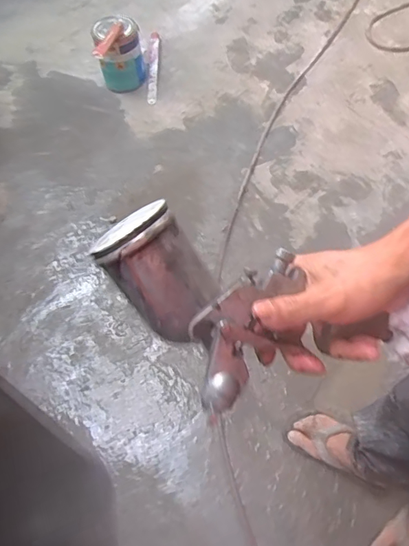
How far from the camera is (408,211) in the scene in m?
1.357

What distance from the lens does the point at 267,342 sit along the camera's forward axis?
38.1 cm

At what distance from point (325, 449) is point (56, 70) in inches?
62.66

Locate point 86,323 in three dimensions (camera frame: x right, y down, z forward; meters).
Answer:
(-0.318, 0.135, 1.249)

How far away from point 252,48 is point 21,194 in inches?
40.78

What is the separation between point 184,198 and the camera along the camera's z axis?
1.418 metres

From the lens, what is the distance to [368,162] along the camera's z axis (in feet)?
4.874

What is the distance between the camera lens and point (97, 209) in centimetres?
139.3

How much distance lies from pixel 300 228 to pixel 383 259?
102.3 cm

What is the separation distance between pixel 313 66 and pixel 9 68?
45.09 inches

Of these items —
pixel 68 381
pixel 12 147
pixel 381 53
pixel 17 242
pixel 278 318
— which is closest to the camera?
pixel 278 318

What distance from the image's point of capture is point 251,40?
5.859ft

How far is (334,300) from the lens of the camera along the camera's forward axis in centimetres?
34.8

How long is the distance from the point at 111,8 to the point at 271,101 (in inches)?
33.68

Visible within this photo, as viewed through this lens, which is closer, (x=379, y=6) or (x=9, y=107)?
(x=9, y=107)

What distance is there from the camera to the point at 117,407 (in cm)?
114.3

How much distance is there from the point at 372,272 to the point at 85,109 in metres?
1.514

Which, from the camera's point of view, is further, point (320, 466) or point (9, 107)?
point (9, 107)

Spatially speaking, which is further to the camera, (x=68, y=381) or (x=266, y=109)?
(x=266, y=109)

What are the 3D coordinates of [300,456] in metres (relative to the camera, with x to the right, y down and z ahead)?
(0.223, 0.425, 1.101)

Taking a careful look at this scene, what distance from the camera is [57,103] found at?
5.406 feet

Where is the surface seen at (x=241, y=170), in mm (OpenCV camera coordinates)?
(118, -329, 1473)

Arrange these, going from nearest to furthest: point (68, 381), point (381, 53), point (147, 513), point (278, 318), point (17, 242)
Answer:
1. point (278, 318)
2. point (147, 513)
3. point (68, 381)
4. point (17, 242)
5. point (381, 53)
